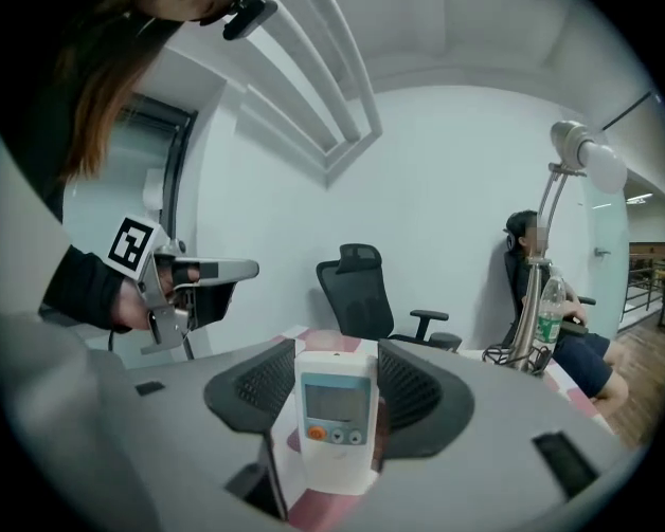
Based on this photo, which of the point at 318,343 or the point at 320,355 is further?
the point at 318,343

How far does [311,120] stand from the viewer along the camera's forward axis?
935 millimetres

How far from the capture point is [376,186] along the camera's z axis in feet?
3.722

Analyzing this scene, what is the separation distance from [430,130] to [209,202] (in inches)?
59.95

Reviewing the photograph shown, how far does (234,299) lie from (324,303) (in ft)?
2.569

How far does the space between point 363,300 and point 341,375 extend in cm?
93.2

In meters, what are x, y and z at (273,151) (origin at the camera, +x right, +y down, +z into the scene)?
(-0.336, -0.647, 0.766)

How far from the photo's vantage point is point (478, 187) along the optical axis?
816 millimetres

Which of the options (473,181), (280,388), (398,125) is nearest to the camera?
(280,388)

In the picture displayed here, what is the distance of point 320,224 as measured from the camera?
1.229m

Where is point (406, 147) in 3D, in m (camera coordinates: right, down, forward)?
(0.566, -0.921, 1.003)

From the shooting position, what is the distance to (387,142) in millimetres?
1059

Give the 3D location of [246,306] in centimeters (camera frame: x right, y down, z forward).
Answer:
(-38.3, 17.9, 65.4)

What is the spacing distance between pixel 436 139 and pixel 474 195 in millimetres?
521

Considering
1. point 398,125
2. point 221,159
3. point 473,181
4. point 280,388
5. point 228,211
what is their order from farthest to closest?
1. point 398,125
2. point 473,181
3. point 228,211
4. point 221,159
5. point 280,388

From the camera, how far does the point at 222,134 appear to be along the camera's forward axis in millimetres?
438

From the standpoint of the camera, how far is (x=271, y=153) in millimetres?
756

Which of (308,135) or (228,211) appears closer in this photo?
(228,211)

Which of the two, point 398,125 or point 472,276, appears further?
point 398,125

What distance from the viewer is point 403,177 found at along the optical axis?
3.412 ft

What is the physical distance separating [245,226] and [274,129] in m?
0.641

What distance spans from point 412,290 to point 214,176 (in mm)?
1279

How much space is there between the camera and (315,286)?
1.170 m
